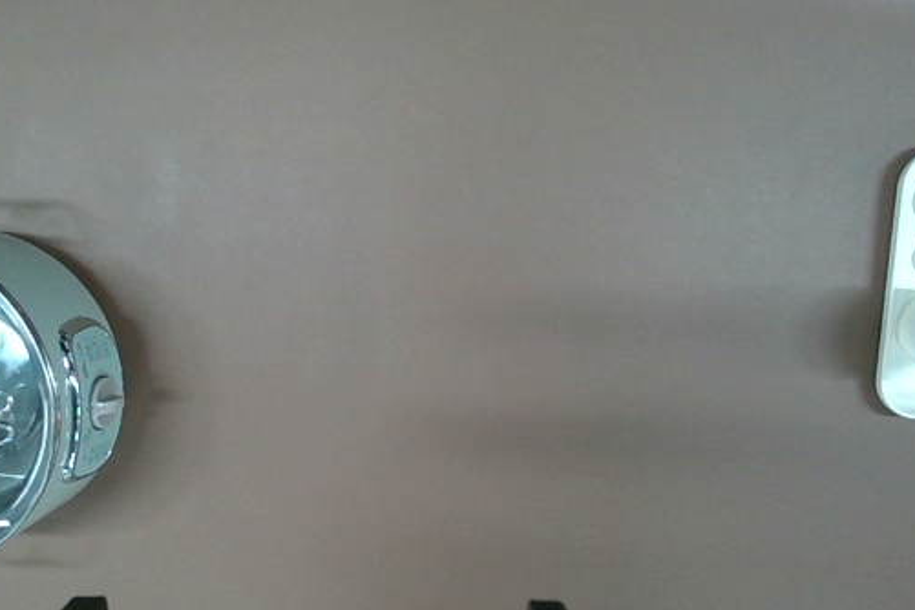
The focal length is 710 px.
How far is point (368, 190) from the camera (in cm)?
57.9
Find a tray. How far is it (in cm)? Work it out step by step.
Location: (908, 291)
Edge pixels: (907, 161), (907, 419)
Span in pixels = 419 - 161 = 258 px
Actual span: about 20.9 cm
Distance = focal length * actual span / span in pixels = 710 * 20.9 / 258 = 57.5 cm
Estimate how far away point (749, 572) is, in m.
0.619
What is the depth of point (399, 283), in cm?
59.0
